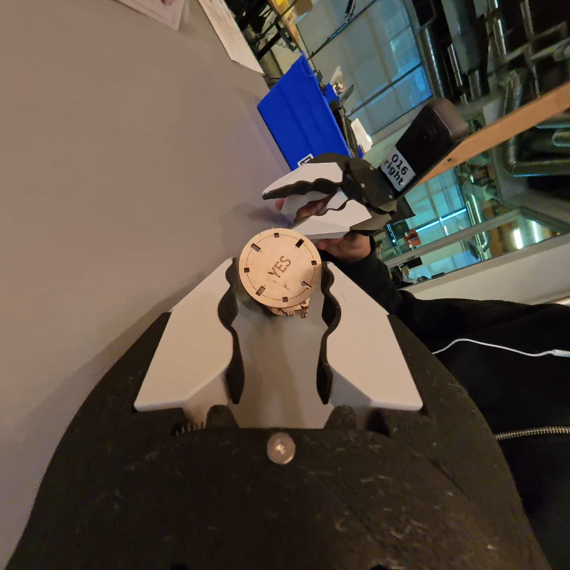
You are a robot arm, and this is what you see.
(1) Is the distance from the camera to the spot at pixel (181, 115) greater than the distance to the round wooden disc at (279, 274)?
(1) No
(2) Yes
Solution: (2) Yes
(2) Quick one: the spot at pixel (421, 61) or the spot at pixel (293, 91), which is farther out from the camera?
(1) the spot at pixel (293, 91)
(2) the spot at pixel (421, 61)
Solution: (2) the spot at pixel (421, 61)
(3) Estimate how far from the lens the spot at pixel (194, 140) is.
(1) 0.14 m
(2) 0.30 m
(3) 0.21 m
(4) 0.10 m
Solution: (3) 0.21 m
